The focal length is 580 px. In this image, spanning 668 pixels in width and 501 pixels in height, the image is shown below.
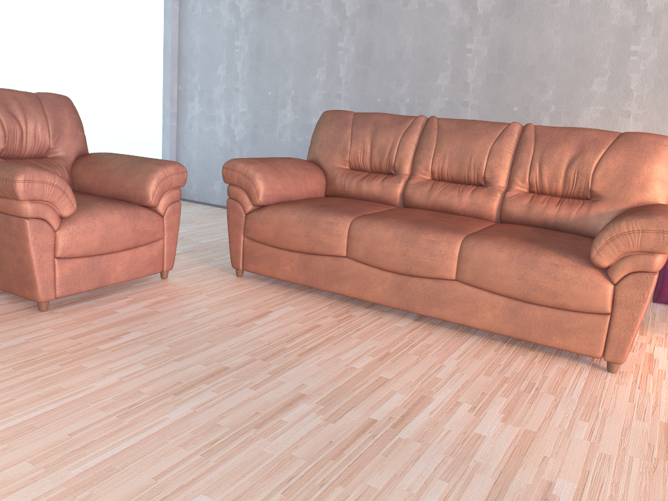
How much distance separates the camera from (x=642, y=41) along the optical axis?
11.8 ft

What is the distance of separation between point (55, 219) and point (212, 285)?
0.88m

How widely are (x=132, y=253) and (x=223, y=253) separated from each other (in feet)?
3.16

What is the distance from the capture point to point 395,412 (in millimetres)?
1888

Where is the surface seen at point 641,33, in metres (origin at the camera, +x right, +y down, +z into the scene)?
(1.89, -1.33, 3.59)

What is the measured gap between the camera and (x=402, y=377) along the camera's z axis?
7.05ft

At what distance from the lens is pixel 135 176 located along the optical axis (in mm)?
2936

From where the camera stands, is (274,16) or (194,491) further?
(274,16)

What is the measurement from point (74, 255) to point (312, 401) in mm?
1331

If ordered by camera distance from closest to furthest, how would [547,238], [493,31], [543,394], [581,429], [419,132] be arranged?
1. [581,429]
2. [543,394]
3. [547,238]
4. [419,132]
5. [493,31]

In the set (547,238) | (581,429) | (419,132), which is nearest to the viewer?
(581,429)

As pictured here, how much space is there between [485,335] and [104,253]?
179 cm

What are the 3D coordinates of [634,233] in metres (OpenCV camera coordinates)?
(1.13, -0.06, 2.20)

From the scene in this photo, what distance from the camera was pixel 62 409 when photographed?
1739 millimetres

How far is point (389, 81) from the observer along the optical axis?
4.46 metres

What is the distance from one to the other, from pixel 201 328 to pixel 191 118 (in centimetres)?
353

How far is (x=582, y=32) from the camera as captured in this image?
12.3 ft

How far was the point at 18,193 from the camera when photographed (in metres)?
2.29

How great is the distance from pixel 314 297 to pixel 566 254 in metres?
1.24

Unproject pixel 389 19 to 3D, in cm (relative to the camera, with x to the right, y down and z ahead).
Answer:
(42, -174, 438)

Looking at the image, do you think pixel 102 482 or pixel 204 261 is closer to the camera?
pixel 102 482

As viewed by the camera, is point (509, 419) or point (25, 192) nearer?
point (509, 419)

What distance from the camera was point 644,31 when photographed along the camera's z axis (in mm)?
3575
